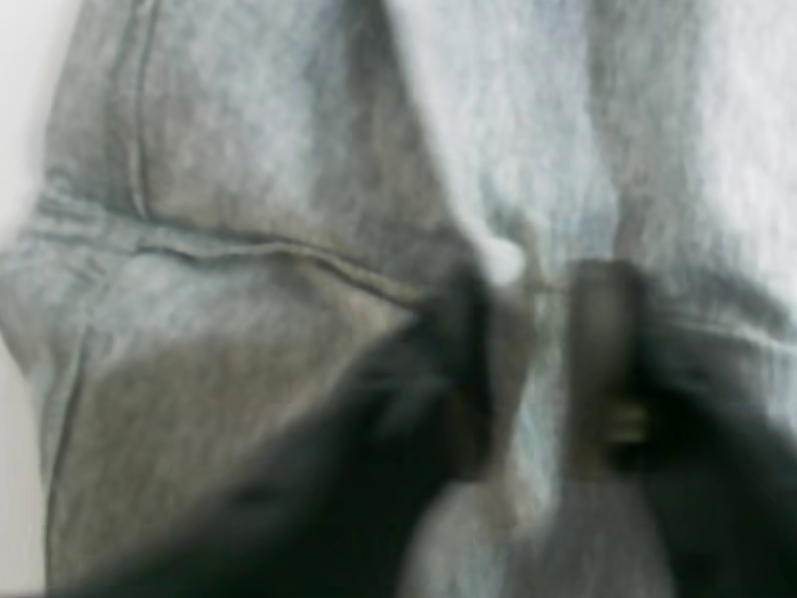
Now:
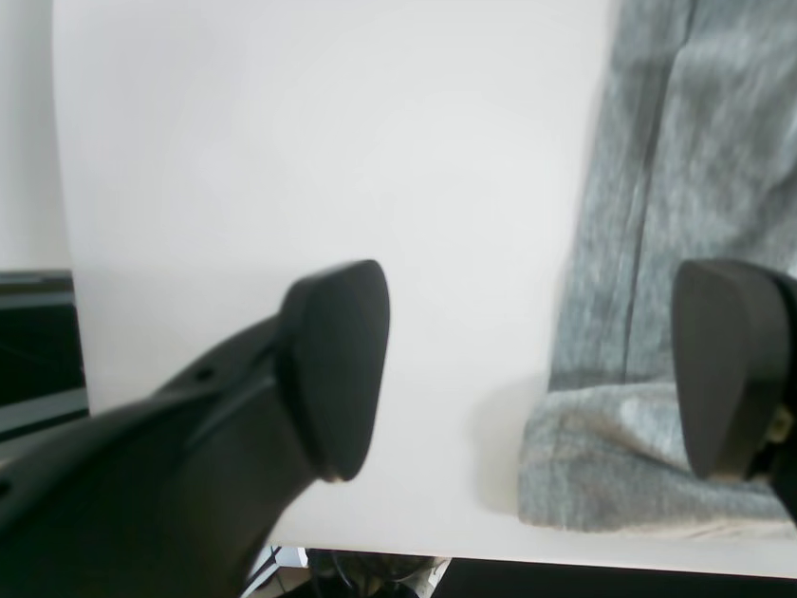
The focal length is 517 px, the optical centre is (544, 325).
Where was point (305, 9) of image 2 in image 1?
out of view
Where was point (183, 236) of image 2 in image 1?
out of view
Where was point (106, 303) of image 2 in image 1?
out of view
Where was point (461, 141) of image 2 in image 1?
out of view
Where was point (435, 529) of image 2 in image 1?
out of view
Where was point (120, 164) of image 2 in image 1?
out of view
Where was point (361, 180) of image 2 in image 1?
out of view
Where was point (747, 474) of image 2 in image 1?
on the gripper
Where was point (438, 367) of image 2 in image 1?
out of view
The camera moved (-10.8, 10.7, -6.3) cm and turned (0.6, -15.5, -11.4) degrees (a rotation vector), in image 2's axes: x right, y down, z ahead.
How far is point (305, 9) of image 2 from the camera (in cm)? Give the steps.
Match in image 1: out of view, so can't triangulate
Depth by eye: about 23.4 cm
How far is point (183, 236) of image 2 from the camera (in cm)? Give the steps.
Match in image 1: out of view, so can't triangulate
Depth by eye: about 25.8 cm
